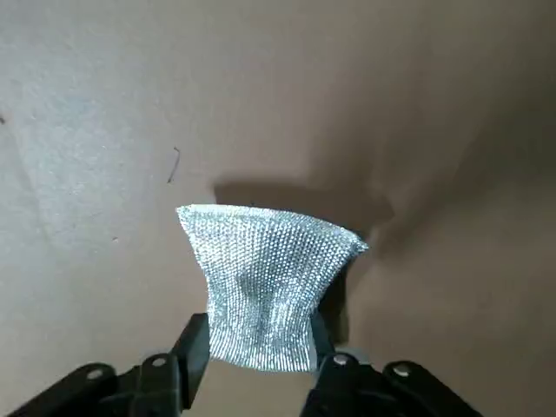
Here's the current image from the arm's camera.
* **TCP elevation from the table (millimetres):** 50
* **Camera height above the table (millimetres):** 161
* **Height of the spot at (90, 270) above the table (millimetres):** 0
